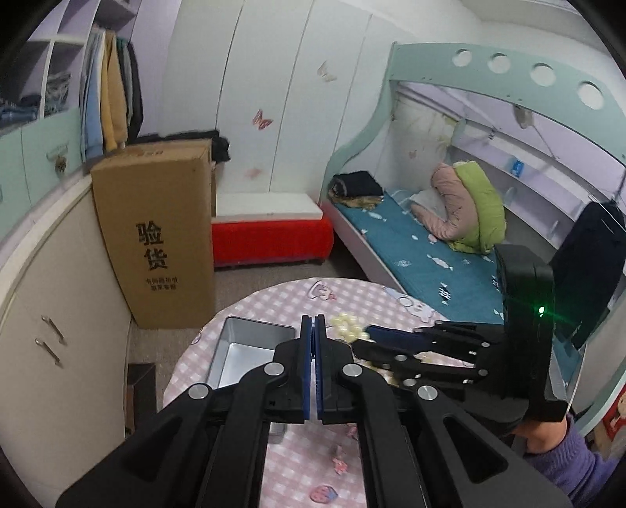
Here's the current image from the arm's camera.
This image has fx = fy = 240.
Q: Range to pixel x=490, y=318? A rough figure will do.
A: Its depth is about 916 mm.
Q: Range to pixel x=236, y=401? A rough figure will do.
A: Its depth is about 61 mm.
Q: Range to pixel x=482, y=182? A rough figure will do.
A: Its depth is about 1299 mm.
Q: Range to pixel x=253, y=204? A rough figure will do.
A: Its depth is about 1402 mm.
